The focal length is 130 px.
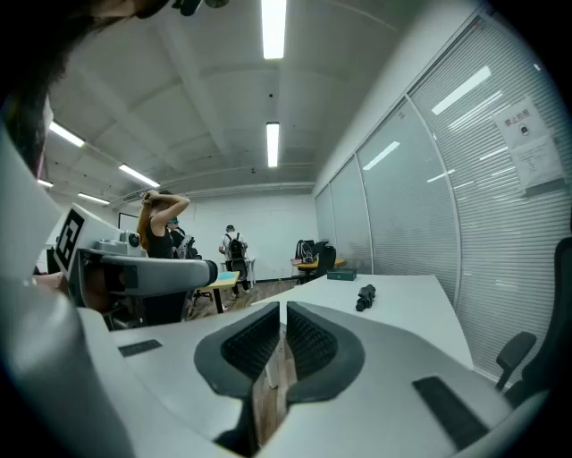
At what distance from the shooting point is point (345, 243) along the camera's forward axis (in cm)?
227.6

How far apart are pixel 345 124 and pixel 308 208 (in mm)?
2347

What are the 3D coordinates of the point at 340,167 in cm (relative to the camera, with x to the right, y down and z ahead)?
(97.4, -108.9, 219.1)

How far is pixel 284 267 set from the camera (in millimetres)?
3592

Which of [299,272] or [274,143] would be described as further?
[299,272]

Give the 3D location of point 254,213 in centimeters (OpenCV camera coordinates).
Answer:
(-86.6, -42.7, 367.3)

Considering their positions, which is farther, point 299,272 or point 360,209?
point 299,272

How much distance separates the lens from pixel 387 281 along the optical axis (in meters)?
0.845

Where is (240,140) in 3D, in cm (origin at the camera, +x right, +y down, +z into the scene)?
(-105.6, -208.1, 278.1)

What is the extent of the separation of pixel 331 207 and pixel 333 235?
0.594 m

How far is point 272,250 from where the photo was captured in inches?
142.09

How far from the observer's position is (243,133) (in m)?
2.579

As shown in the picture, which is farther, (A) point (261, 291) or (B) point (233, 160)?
(B) point (233, 160)

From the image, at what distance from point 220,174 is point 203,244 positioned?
2112 mm

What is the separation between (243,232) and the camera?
3.592m

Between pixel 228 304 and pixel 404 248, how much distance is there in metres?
2.771

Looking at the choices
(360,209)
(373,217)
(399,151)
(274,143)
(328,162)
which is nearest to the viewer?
(399,151)

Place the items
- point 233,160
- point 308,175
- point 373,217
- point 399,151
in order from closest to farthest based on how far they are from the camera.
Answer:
point 399,151 → point 373,217 → point 233,160 → point 308,175

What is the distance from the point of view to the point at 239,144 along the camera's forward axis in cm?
288.1

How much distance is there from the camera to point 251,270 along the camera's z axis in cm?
337.5

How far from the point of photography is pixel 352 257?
206.6cm

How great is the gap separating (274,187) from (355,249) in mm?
2498

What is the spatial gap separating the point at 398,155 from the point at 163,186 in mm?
5341
